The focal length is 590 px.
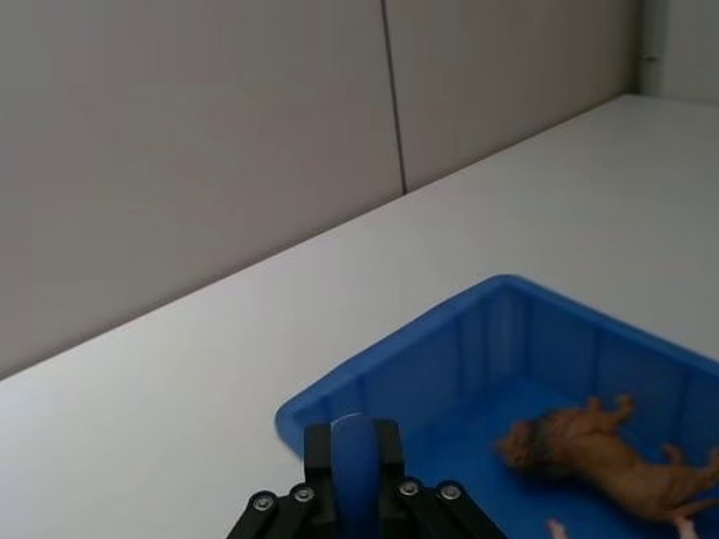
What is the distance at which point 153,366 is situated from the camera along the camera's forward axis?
1.461 ft

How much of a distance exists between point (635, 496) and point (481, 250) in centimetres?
28.5

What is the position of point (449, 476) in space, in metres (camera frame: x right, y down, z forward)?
(0.049, 0.114, 0.331)

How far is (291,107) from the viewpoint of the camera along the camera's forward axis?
0.541m

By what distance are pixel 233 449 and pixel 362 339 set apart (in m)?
0.129

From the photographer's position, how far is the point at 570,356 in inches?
13.71

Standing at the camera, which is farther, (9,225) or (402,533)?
(9,225)

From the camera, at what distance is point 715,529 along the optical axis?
11.43 inches

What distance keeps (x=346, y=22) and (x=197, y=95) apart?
0.541 feet

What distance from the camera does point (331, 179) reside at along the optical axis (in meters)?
0.599

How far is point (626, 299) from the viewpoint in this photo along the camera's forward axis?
459 millimetres

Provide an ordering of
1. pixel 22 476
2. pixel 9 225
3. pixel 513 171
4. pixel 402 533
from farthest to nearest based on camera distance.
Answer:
pixel 513 171, pixel 9 225, pixel 22 476, pixel 402 533

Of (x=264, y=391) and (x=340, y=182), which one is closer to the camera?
(x=264, y=391)

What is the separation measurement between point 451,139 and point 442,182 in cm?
5.7

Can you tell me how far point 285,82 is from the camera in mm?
527

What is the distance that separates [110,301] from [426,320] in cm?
29.8

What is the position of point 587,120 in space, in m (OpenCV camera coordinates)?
(0.301, -0.197, 0.781)

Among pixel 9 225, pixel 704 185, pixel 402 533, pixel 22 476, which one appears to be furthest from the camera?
pixel 704 185

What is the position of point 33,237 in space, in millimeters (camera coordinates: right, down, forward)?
(-255, -25, 439)

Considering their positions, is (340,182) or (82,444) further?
(340,182)

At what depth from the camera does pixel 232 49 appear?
48.5 cm

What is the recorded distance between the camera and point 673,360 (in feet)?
0.968

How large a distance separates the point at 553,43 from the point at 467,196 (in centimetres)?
25.6
